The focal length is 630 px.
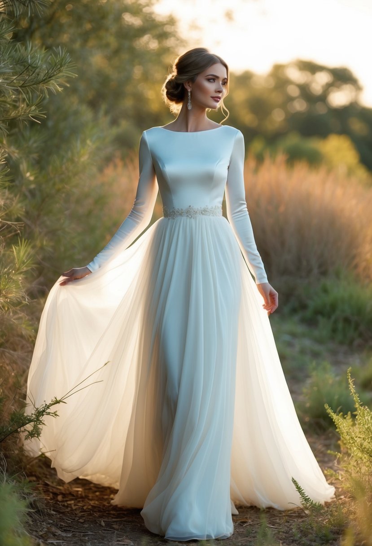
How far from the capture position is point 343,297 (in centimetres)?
756

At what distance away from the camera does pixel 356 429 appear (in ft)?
11.8

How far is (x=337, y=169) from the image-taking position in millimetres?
10703

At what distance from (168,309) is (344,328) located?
4.71m

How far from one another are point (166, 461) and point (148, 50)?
7996mm

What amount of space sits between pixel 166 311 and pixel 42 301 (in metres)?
1.35

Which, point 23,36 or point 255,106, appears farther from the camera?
point 255,106

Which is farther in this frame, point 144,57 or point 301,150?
point 301,150

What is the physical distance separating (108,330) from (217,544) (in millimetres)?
1278

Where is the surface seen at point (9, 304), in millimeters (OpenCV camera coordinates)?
(-955, 169, 3404)

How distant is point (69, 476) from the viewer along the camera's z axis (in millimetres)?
3531

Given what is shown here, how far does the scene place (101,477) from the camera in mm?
3729

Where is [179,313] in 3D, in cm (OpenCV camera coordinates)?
(-3, 20, 318)

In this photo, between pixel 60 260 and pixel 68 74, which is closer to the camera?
pixel 68 74

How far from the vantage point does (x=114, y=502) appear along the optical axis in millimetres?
3455

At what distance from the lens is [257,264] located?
3.39 m

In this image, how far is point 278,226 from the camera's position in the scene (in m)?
8.55

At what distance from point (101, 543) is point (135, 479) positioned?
41 cm

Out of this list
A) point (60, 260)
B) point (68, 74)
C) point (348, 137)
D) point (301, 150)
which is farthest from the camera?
point (348, 137)

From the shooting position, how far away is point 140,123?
23.1 metres

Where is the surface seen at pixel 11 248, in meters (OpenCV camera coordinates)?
(-1.22, -0.17, 4.38)

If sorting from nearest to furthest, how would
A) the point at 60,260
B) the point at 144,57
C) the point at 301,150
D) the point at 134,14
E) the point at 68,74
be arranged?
the point at 68,74, the point at 60,260, the point at 134,14, the point at 144,57, the point at 301,150

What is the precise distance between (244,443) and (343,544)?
83 cm
